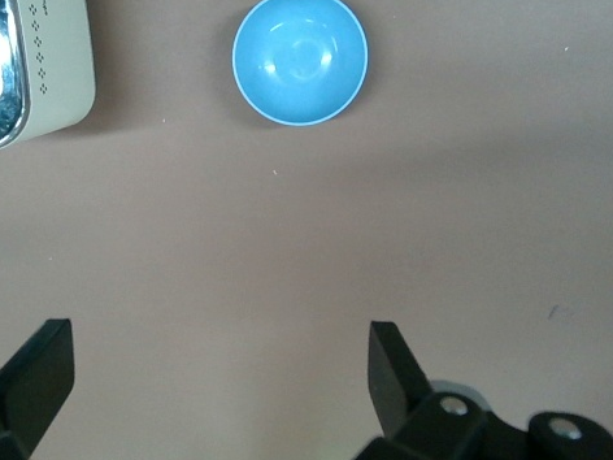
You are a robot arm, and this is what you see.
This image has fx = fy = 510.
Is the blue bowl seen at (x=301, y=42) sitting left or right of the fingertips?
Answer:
Right.
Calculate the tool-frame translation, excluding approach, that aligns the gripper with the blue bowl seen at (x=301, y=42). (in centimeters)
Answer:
Right by 6.3 cm; up by 15.6 cm.
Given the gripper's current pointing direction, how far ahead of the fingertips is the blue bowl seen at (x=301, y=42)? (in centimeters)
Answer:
About 39.0 cm.
